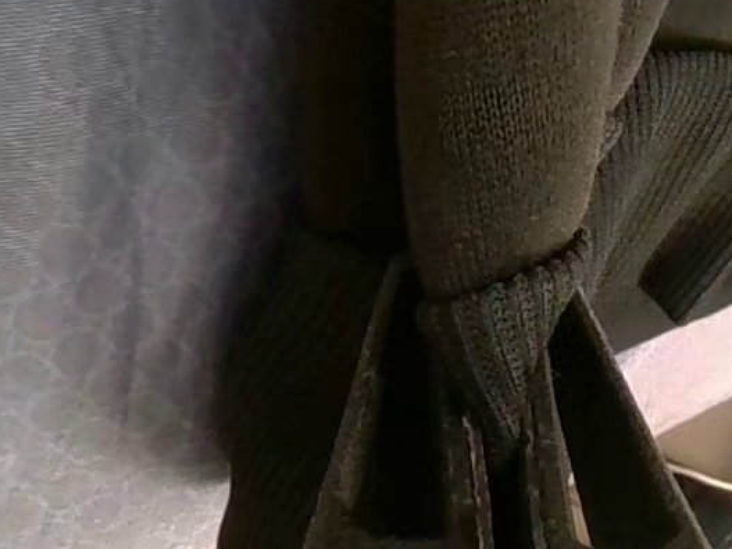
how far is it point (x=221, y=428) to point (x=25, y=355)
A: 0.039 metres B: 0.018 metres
A
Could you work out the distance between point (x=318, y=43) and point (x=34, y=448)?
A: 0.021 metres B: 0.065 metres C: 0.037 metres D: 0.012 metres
B
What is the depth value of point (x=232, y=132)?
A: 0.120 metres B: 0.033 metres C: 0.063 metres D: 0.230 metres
A
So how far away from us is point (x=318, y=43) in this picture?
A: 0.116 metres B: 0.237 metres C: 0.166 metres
A
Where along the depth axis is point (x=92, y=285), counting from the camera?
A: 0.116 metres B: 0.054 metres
A
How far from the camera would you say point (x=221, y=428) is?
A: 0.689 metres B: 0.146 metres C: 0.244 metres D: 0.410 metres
B
